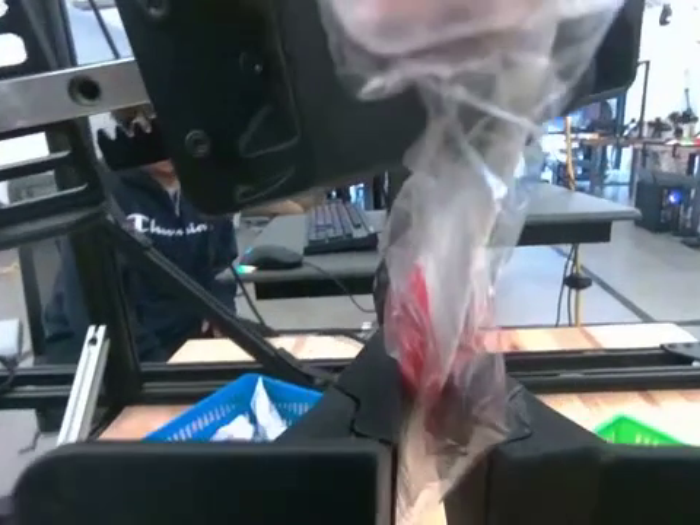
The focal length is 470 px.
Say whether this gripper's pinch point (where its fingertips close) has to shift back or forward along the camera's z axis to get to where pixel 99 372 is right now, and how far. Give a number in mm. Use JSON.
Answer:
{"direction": "forward", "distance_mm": 437}

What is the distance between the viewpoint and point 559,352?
1.979ft

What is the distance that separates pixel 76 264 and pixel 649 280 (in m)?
3.49

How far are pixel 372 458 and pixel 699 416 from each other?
1.959ft

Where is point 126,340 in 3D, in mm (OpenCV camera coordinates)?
(-264, 92, 571)

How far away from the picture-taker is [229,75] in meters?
0.10

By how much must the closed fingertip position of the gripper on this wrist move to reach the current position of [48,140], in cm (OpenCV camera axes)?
(-9.1, -5.0, 1.3)

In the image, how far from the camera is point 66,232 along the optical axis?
12.5 centimetres

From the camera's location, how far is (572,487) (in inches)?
1.52

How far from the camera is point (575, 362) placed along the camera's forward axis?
58.0cm

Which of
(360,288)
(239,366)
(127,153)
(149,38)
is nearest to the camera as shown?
(149,38)

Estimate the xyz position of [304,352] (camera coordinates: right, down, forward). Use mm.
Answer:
(-65, 129, 683)

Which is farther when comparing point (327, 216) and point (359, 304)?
point (327, 216)

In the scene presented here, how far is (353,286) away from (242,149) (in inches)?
29.99

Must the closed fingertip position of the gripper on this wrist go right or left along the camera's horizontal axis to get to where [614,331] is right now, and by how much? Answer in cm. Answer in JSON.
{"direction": "right", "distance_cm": 36.7}

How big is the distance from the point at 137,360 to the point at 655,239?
4.66 meters

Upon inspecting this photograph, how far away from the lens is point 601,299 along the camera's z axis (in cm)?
289.9

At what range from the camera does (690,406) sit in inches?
19.57

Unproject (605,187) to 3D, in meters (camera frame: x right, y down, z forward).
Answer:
(2.484, -0.728, 4.449)

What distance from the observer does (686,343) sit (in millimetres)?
595

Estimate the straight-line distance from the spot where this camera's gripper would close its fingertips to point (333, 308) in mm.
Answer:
770

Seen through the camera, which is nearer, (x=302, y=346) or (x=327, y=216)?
(x=302, y=346)

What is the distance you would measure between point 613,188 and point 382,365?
16.763 feet

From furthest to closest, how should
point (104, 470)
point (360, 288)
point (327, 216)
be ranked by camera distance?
point (327, 216) → point (360, 288) → point (104, 470)

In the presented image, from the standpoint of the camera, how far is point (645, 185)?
4.25 m

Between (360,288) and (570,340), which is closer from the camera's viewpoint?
(570,340)

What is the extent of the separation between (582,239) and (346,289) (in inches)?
17.92
